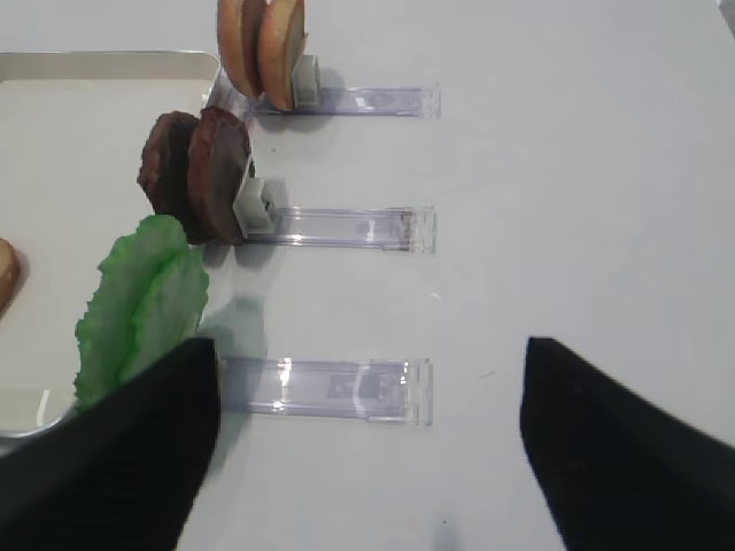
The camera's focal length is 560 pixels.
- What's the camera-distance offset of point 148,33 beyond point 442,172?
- 14.1 cm.
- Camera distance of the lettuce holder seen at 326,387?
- 34.4 cm.
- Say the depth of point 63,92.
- 54.0 cm.
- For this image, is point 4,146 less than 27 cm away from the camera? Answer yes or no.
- No.
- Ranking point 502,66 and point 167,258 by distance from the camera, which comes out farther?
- Point 502,66.
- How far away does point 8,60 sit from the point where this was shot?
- 54.9 cm.
